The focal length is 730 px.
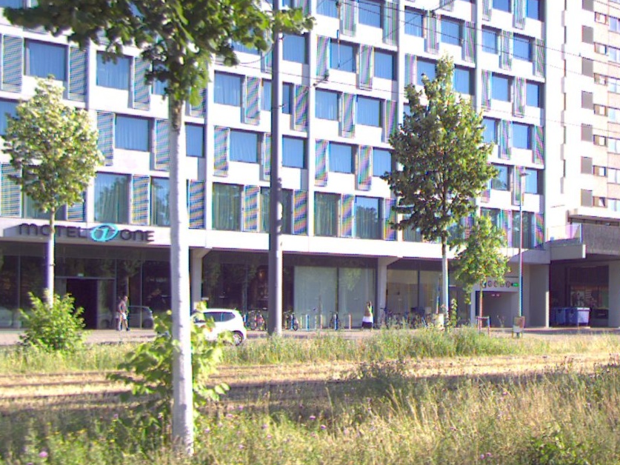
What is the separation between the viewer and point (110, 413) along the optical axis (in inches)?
269

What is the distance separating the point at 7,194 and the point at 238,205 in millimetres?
10954

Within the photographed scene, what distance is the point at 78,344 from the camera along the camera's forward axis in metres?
15.6

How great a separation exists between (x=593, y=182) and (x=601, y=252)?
1558 cm

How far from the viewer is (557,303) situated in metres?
50.6

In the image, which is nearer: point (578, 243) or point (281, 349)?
point (281, 349)

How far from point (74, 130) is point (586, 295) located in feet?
163

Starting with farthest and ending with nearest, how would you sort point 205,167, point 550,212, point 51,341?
point 550,212 → point 205,167 → point 51,341

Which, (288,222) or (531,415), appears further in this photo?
(288,222)

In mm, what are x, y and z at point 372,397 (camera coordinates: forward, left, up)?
(8137, -712, -1794)

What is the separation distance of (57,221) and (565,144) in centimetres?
4331

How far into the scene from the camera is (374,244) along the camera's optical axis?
139ft

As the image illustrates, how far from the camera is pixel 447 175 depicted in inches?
762

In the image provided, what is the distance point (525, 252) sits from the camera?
47.2 m

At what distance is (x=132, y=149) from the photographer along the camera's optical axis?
122 feet

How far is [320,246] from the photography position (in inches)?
1658

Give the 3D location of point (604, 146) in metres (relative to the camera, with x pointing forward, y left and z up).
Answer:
(66.99, -27.74, 7.82)

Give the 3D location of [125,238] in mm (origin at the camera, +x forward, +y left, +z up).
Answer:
(37655, 9114, -316)

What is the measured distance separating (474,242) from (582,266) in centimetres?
2437

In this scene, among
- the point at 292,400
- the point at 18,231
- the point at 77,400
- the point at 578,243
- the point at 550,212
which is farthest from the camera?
the point at 550,212

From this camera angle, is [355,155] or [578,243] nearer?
[355,155]

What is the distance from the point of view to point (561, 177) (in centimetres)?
6114

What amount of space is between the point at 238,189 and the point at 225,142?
2.38 meters
